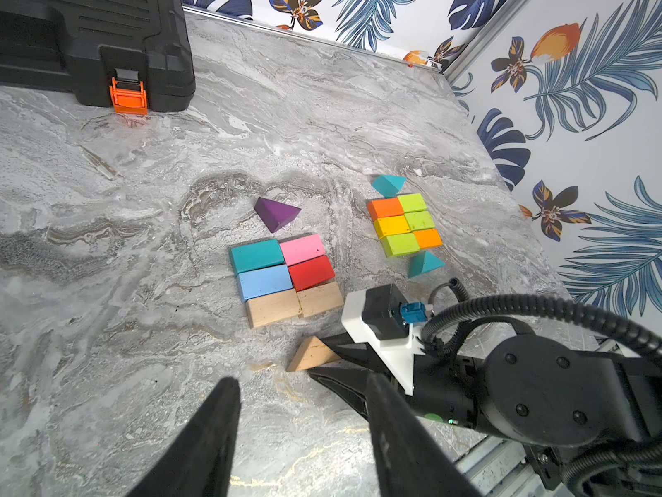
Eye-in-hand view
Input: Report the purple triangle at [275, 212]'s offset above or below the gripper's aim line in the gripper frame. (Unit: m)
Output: Move the gripper 0.052 meters down.
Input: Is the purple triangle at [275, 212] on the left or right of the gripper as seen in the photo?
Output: I'd say left.
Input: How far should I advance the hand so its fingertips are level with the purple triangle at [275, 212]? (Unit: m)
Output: That'd be 0.278 meters.
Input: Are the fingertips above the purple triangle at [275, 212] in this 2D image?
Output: No.
